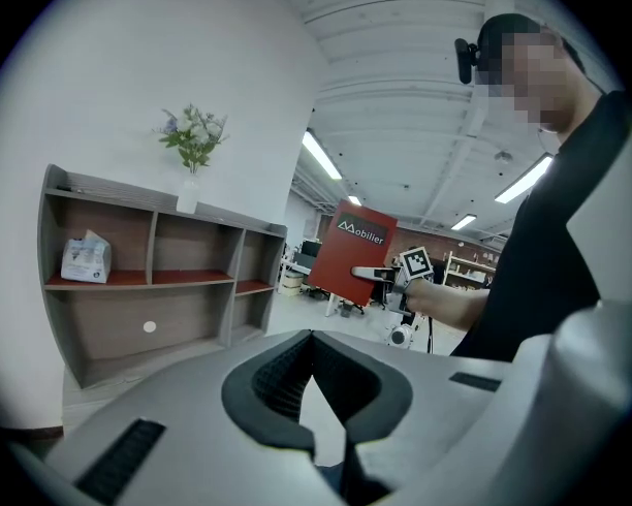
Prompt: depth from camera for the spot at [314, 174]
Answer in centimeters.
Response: Around 350.6 centimeters.

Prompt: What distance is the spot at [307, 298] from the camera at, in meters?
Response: Around 3.445 meters.

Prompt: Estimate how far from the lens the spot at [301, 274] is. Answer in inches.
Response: Around 131.2 inches.

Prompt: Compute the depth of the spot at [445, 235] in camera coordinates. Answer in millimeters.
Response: Around 4234 millimeters.

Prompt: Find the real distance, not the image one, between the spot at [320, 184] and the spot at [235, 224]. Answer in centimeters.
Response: Around 395.4 centimeters.

